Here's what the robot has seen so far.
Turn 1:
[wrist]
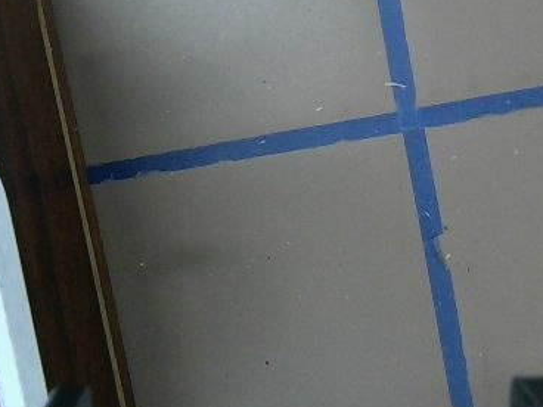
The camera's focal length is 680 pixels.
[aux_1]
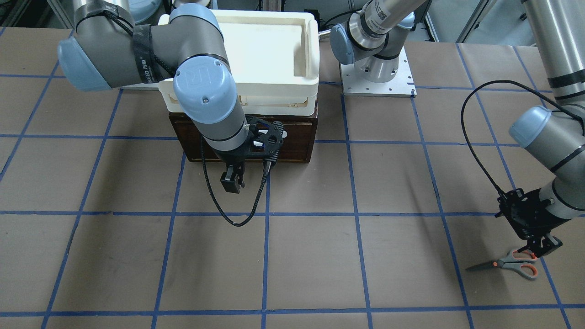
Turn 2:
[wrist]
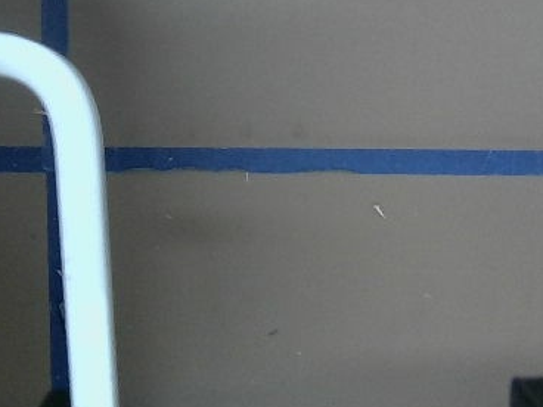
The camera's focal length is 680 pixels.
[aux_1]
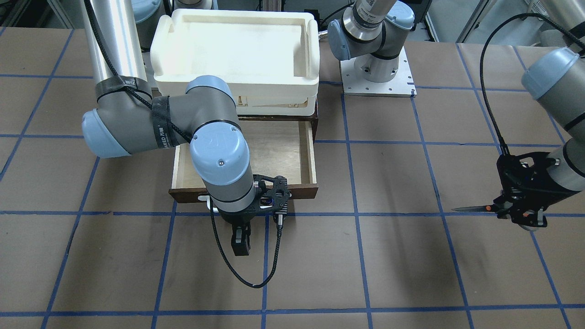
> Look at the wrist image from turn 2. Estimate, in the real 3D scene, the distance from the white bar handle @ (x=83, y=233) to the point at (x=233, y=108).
About 11.8 centimeters
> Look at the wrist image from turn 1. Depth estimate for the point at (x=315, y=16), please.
About 30.9 centimeters
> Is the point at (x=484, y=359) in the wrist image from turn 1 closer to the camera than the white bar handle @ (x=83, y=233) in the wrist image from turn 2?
No
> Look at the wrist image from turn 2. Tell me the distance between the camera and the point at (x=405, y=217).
About 26.7 centimeters
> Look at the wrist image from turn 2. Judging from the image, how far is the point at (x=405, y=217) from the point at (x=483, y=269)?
About 3.7 centimeters
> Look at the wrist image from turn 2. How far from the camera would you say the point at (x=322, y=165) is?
About 26.2 centimeters
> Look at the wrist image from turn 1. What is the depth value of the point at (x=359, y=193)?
About 32.0 centimeters
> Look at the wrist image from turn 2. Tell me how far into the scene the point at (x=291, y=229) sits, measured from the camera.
About 26.5 centimeters
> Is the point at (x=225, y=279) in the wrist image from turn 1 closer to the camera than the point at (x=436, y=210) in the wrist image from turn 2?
No
